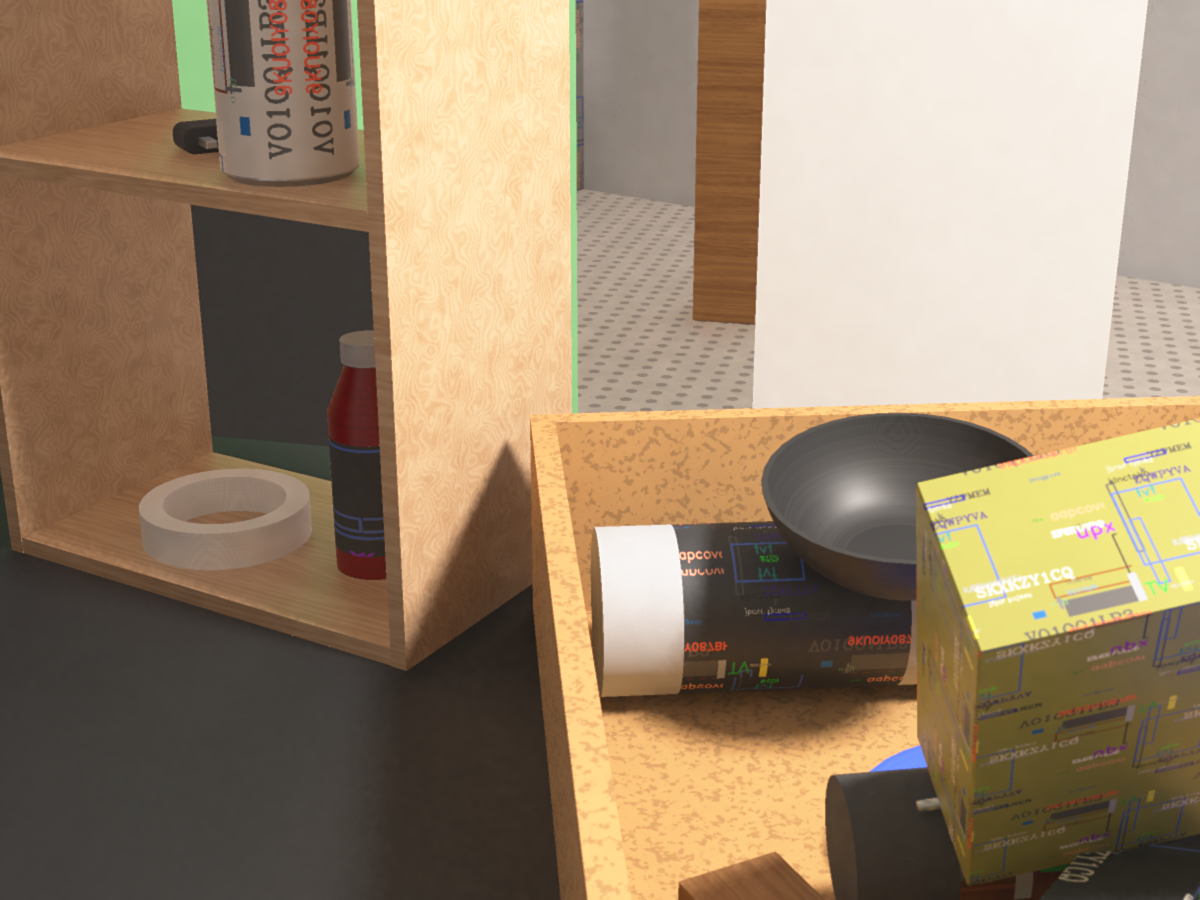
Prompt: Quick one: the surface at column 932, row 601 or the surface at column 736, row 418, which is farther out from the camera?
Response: Of the surface at column 736, row 418 and the surface at column 932, row 601, the one sitting further away is the surface at column 736, row 418.

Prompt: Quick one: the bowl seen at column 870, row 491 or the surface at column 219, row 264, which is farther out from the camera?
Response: Of the surface at column 219, row 264 and the bowl seen at column 870, row 491, the one sitting further away is the surface at column 219, row 264.

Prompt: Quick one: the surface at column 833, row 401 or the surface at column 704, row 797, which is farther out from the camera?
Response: Of the surface at column 704, row 797 and the surface at column 833, row 401, the one sitting further away is the surface at column 833, row 401.

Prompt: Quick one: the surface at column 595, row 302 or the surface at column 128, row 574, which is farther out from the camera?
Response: Of the surface at column 128, row 574 and the surface at column 595, row 302, the one sitting further away is the surface at column 595, row 302.

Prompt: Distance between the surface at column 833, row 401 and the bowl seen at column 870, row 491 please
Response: Between the surface at column 833, row 401 and the bowl seen at column 870, row 491, the distance is 1208 millimeters.

